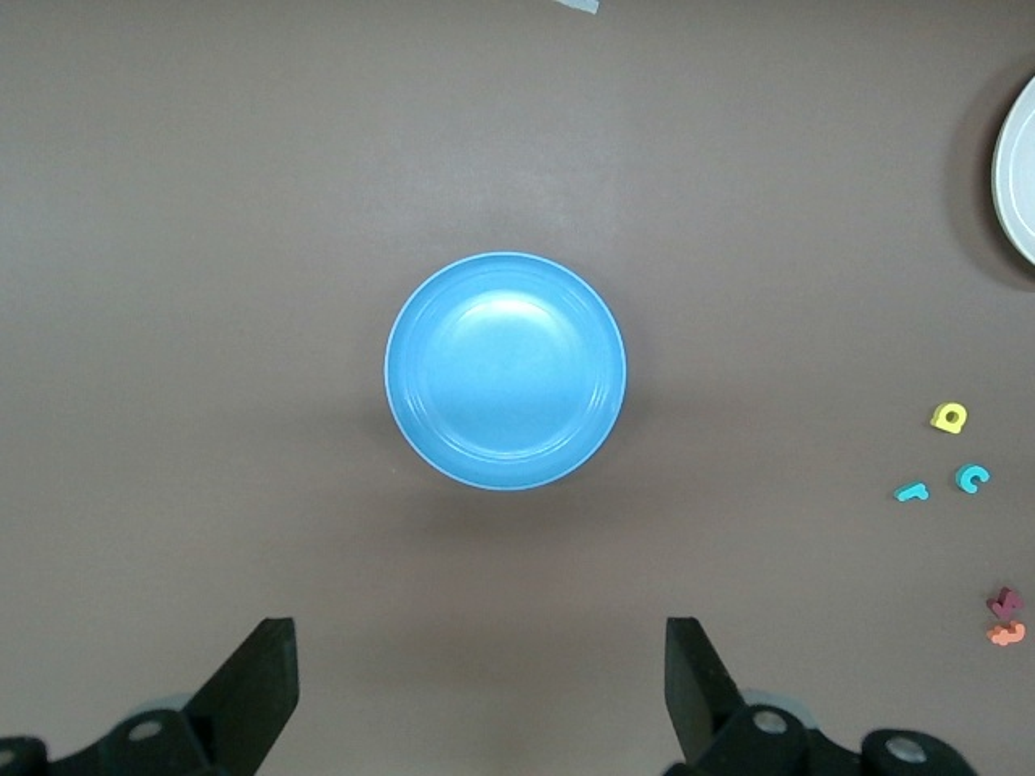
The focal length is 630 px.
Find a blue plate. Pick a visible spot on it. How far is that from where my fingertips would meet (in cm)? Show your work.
Where the fingertips would meet: at (483, 631), depth ≈ 16.4 cm
Blue plate: at (505, 359), depth ≈ 53.0 cm
Forward = object depth - fingertip depth = 53.0 - 16.4 = 36.6 cm
Right of the fingertips ≈ -0.4 cm
Down from the fingertips ≈ -9.2 cm
Total distance = √(forward² + right² + down²) = √(36.6² + (-0.4)² + (-9.2)²) = 37.7 cm
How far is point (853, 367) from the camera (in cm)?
54.0
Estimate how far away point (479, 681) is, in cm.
58.7
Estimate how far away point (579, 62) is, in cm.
49.5
